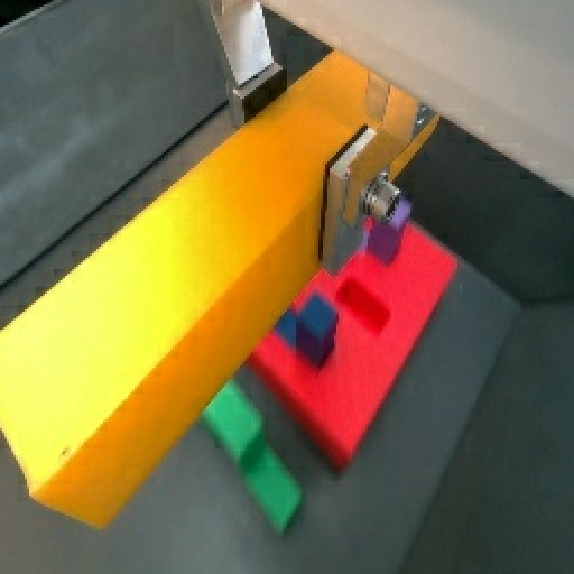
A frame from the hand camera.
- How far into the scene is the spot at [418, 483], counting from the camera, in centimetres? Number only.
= 37
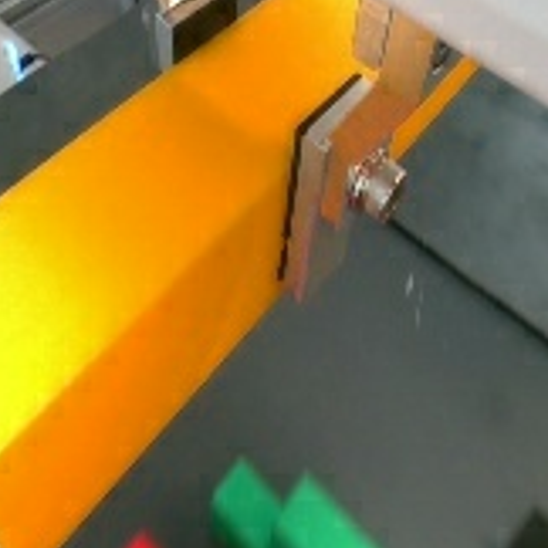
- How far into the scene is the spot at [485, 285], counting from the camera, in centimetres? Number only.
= 54
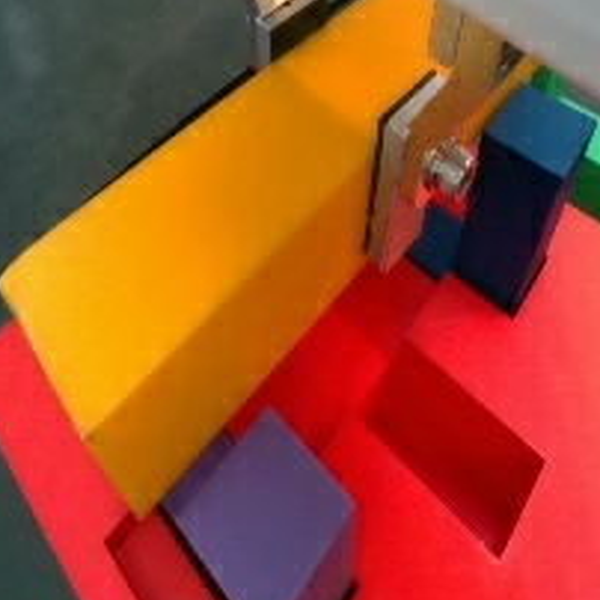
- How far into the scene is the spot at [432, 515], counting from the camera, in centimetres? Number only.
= 16
